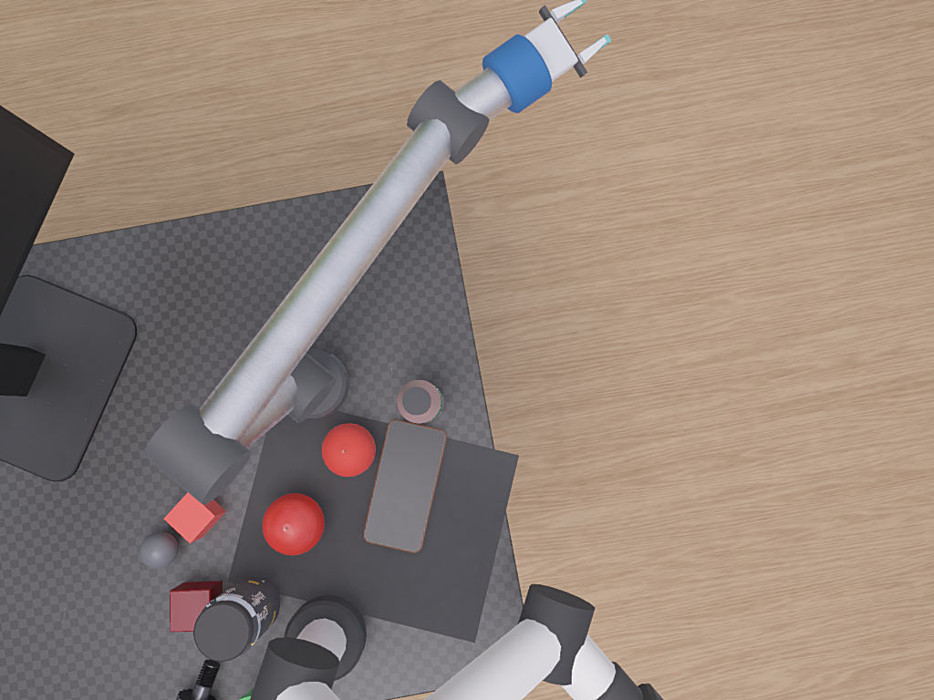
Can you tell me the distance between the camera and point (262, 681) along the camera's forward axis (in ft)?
2.355

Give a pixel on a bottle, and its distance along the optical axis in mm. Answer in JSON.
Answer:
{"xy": [420, 401], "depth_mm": 819}

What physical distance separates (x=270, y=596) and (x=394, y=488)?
0.614 ft

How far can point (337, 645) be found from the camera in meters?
0.852

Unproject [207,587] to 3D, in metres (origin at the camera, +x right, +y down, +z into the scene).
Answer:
(-0.300, 0.275, 0.902)

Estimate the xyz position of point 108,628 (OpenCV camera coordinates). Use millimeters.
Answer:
(-430, 334, 934)

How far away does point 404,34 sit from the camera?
5.863 ft

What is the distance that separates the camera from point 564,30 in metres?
1.786

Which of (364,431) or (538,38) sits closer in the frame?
(538,38)

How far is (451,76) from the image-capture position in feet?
5.836

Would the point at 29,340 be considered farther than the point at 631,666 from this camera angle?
No

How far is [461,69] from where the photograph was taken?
1780 millimetres

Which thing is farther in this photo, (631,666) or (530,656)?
(631,666)

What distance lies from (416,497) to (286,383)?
23.8 cm

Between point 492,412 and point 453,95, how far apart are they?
965 millimetres

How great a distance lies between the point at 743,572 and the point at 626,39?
1.220 metres

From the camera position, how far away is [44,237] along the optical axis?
175.3cm

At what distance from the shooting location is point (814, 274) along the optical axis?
174.0cm

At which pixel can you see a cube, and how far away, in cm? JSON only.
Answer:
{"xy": [191, 602], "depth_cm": 89.0}
